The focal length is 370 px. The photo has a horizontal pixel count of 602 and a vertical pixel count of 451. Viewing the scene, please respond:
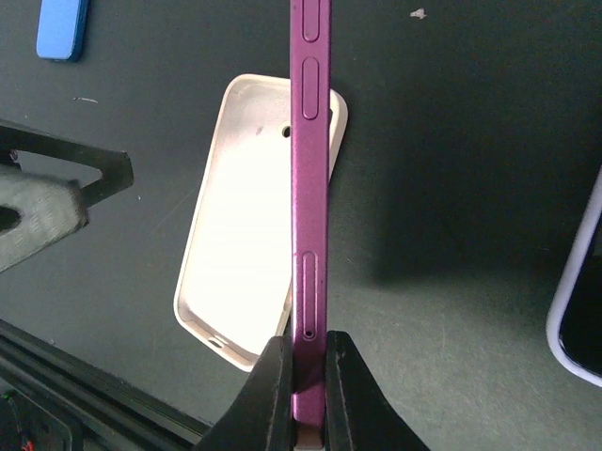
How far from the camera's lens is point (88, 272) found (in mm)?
302

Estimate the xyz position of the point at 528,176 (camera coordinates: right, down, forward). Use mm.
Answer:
(86, -19, 136)

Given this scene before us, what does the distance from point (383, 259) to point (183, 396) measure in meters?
0.16

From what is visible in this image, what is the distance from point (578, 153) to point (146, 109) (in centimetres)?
25.4

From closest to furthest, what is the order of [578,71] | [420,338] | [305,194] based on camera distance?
1. [305,194]
2. [578,71]
3. [420,338]

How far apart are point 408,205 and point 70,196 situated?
0.13 m

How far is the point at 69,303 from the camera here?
1.051ft

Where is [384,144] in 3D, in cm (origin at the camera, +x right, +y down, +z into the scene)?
(3.9, -3.7, 16.6)

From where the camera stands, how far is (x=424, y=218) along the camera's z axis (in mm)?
157

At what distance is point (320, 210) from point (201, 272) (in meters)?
0.17

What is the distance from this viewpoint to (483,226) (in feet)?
0.47

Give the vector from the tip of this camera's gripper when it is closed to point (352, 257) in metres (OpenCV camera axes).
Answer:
(0.023, -0.018, 0.079)

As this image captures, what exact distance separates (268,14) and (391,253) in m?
0.15

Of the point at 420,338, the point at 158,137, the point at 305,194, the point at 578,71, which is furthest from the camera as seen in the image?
the point at 158,137

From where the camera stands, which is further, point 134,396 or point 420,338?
point 134,396

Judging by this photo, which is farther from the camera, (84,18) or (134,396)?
(84,18)

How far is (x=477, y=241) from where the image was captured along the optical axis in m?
0.14

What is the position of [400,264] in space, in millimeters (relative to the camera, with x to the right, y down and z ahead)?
(45, 17, 162)

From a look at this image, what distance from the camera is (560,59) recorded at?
13.1 centimetres

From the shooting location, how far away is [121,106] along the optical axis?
27.9 cm

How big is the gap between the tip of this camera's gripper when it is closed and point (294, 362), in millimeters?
18

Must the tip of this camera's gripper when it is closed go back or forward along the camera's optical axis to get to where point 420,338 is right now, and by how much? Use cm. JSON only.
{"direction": "forward", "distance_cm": 6.2}

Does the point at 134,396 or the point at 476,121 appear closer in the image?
the point at 476,121

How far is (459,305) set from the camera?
0.15 metres

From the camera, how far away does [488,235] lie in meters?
0.14

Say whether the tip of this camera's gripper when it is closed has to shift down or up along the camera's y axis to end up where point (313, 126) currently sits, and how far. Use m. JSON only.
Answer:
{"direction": "up", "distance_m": 0.053}

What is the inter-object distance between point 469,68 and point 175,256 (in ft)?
0.65
